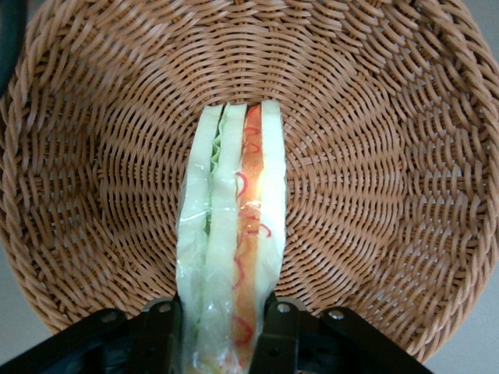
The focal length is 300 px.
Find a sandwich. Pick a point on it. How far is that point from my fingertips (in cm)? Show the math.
Where the fingertips would meet: at (229, 288), depth: about 16.3 cm
Sandwich: at (230, 249), depth: about 12.9 cm
Ahead = object depth - fingertip depth = 12.9 - 16.3 = -3.4 cm
Right of the fingertips: about 0.3 cm
Down from the fingertips: about -2.7 cm
Distance = sqrt(ahead^2 + right^2 + down^2) = sqrt((-3.4)^2 + 0.3^2 + (-2.7)^2) = 4.4 cm
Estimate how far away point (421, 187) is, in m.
0.202
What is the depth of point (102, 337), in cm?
10.4
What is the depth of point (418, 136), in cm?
19.9
